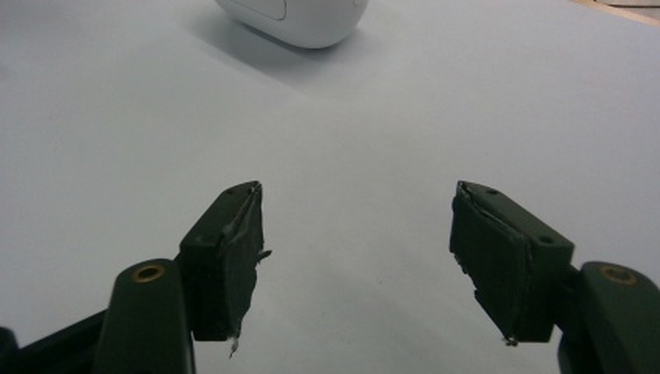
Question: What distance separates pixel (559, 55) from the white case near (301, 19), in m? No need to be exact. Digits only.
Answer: 0.20

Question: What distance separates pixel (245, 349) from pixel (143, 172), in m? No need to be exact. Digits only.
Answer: 0.12

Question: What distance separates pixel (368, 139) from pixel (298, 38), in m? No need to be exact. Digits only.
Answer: 0.09

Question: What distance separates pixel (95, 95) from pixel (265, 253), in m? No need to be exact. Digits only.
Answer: 0.18

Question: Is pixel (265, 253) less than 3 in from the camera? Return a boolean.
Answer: False

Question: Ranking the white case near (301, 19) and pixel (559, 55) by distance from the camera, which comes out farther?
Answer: pixel (559, 55)

